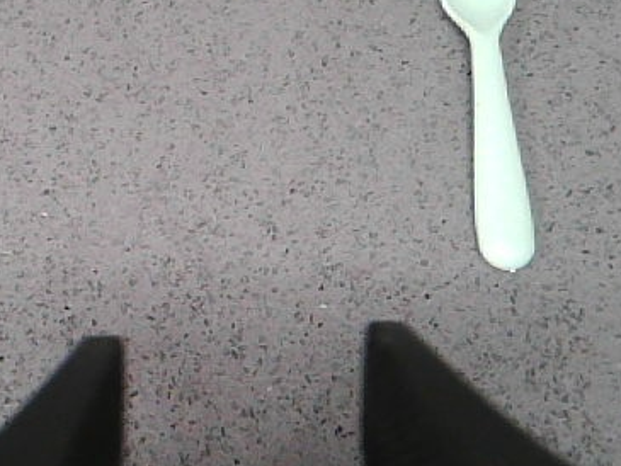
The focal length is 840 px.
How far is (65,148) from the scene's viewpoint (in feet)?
1.162

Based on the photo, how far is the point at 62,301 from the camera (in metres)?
0.331

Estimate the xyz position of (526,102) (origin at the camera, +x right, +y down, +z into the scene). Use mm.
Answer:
(93, -56, 370)

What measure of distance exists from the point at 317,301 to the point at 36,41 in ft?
0.576

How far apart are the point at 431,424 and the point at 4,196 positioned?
292 millimetres

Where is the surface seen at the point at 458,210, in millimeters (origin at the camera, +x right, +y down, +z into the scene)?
(60, -10, 351)

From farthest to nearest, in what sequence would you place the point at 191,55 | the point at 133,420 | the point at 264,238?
the point at 191,55
the point at 264,238
the point at 133,420

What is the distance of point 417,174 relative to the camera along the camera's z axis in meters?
0.356

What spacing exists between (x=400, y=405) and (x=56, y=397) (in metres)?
0.040

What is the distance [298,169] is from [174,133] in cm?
5.6

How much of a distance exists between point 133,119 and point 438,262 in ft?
0.468

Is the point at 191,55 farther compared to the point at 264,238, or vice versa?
the point at 191,55

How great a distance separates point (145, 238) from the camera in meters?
0.341

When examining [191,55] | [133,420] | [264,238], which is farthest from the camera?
[191,55]

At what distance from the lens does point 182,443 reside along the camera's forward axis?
1.034ft

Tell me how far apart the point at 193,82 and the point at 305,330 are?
12.2 centimetres

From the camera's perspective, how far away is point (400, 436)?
103 mm

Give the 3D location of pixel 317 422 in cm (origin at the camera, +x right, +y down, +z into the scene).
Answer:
(0.2, 7.0, 32.0)

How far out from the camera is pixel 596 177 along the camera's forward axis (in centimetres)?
35.9

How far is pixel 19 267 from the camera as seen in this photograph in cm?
33.5

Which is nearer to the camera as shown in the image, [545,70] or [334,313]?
[334,313]

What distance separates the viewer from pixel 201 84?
36.7 cm

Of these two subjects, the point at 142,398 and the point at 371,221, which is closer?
the point at 142,398
